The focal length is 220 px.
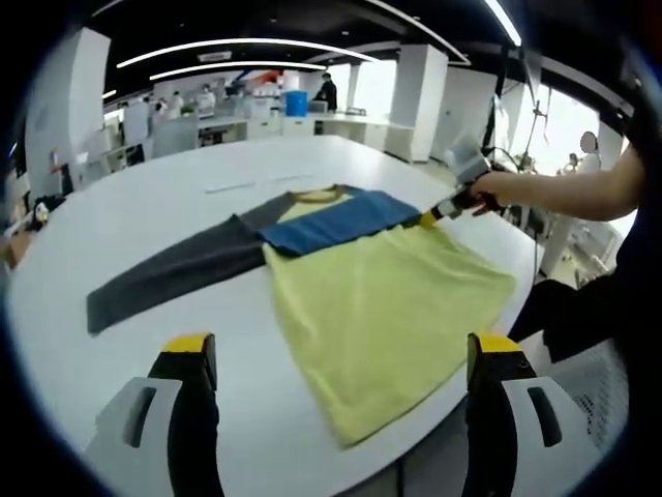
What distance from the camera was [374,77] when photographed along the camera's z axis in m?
4.569

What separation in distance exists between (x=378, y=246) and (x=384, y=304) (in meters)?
0.114

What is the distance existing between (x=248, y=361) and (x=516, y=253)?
1.802 ft

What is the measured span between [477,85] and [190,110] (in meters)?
6.365

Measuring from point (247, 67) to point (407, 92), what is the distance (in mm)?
4549

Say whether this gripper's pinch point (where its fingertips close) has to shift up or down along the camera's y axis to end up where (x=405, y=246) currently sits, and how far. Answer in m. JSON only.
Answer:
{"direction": "up", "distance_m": 0.045}

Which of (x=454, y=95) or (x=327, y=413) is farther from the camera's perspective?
(x=454, y=95)

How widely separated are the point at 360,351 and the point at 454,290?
171 mm

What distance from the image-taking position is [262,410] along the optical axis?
137mm

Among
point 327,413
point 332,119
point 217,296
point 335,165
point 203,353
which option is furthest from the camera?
point 332,119

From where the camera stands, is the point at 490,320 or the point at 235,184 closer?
the point at 490,320

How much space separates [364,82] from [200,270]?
6.530 meters

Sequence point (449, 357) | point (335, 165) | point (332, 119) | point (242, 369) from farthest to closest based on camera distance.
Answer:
1. point (332, 119)
2. point (335, 165)
3. point (449, 357)
4. point (242, 369)

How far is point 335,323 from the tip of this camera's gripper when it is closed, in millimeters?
104

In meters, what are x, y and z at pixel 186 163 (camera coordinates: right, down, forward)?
(-0.568, -0.298, 0.627)

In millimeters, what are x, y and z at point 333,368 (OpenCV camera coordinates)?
(-6, 116, 182)

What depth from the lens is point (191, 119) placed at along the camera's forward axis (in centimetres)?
124.3

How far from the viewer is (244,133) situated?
81.23 inches

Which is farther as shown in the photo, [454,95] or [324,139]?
[454,95]

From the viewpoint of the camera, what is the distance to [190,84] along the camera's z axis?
380.7 centimetres

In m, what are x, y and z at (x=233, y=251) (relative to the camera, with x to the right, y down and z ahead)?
(-0.151, 0.010, 0.286)

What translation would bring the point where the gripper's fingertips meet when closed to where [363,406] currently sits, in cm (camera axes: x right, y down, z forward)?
(2.3, 9.1, 2.8)

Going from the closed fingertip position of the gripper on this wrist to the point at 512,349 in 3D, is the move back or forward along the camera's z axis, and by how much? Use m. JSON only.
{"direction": "back", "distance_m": 0.055}

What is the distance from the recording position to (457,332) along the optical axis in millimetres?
223

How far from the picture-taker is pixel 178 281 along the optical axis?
229 millimetres

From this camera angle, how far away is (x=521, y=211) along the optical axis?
1.521 m

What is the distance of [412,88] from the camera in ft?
11.240
